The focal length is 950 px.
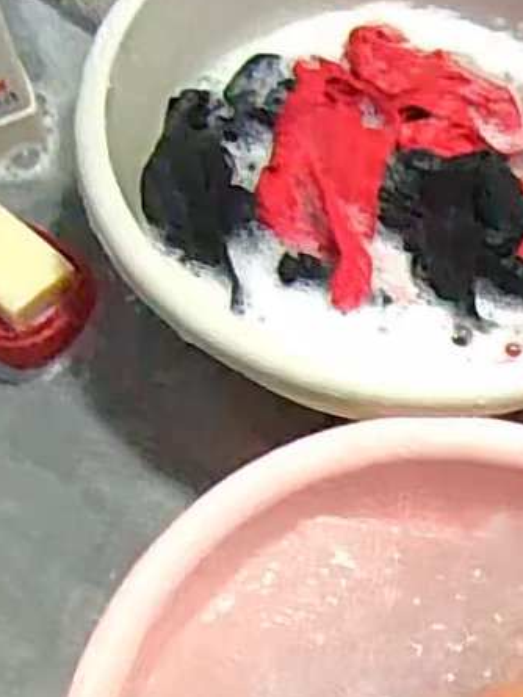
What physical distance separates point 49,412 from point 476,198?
0.310 m

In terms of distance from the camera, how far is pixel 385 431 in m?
0.472

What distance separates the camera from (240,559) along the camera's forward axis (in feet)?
1.625

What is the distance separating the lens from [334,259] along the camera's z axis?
60.7 cm

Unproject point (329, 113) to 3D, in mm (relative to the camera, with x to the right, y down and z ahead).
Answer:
(47, -160, 647)

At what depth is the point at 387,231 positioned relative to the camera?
617mm

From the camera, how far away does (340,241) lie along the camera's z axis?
61.2 cm

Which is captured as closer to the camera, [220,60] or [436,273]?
[436,273]

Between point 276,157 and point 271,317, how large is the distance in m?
0.112

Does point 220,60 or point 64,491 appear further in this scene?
point 220,60

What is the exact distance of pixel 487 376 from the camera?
23.02 inches

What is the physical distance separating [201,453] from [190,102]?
0.811ft

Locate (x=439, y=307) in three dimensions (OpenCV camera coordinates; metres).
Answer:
(0.113, -0.026, 0.597)

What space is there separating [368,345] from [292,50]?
0.248 meters

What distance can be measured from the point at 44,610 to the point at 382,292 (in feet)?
0.925

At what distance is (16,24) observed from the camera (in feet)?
2.623

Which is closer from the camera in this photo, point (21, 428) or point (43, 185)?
point (21, 428)

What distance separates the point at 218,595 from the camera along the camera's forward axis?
488 mm

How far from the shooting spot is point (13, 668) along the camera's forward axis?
556 millimetres

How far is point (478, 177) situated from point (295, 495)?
0.256 m

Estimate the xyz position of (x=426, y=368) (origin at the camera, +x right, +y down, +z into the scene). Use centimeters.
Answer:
(10.3, 1.3, 59.0)
